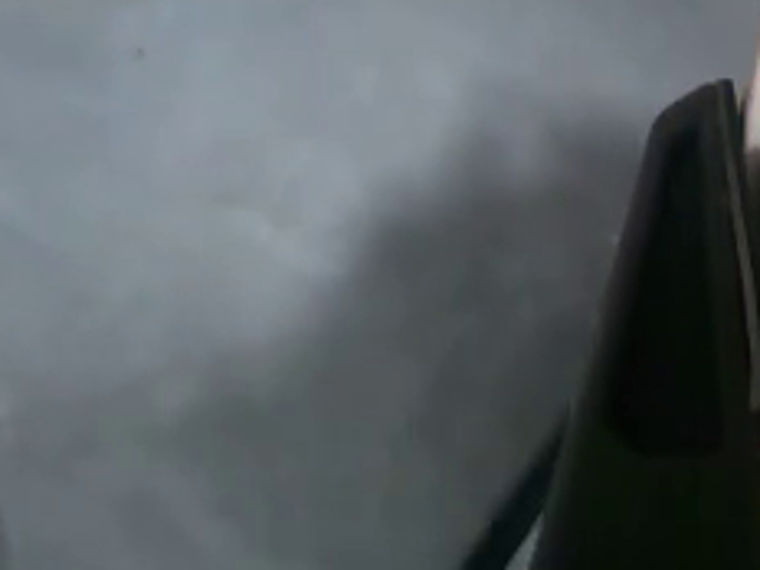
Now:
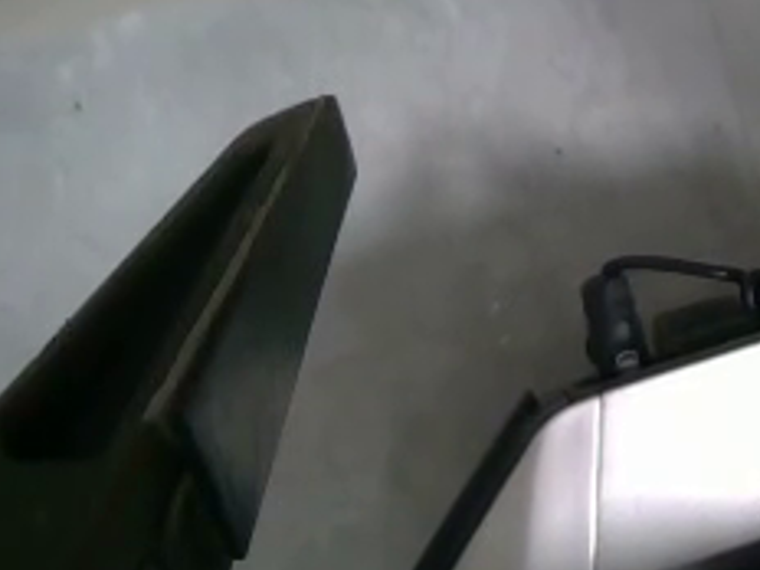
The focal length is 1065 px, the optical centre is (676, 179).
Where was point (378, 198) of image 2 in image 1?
[432, 162]
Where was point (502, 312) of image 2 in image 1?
[558, 285]
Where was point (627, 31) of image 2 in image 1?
[699, 5]
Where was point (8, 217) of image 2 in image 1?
[69, 163]
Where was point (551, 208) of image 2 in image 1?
[613, 182]
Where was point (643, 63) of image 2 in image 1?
[714, 39]
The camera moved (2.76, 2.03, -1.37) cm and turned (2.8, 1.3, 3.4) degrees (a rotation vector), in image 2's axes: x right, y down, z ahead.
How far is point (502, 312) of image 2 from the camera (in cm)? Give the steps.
In image 1: (558, 285)
Lens distortion: small
Corrected for the turn = (558, 285) rotated by (-2.8, -1.3, -3.4) degrees = (541, 346)
Disparity in x = 541 - 502 = 39 px
Pixels from centre = 541 - 676 = -135 px
Depth = (focal length * move right - pixels from centre * move ahead) / disparity = (1065 * 2.76 - (-135) * (-1.37)) / 39 = (2939.4 - 184.95) / 39 = 2754.45 / 39 = 70.6 cm
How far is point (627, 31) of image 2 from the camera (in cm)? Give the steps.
In image 1: (699, 5)
Lens distortion: small
Corrected for the turn = (699, 5) rotated by (-2.8, -1.3, -3.4) degrees = (666, 58)
Disparity in x = 666 - 627 = 39 px
Pixels from centre = 666 - 676 = -10 px
Depth = (focal length * move right - pixels from centre * move ahead) / disparity = (1065 * 2.76 - (-10) * (-1.37)) / 39 = (2939.4 - 13.7) / 39 = 2925.7 / 39 = 75.0 cm
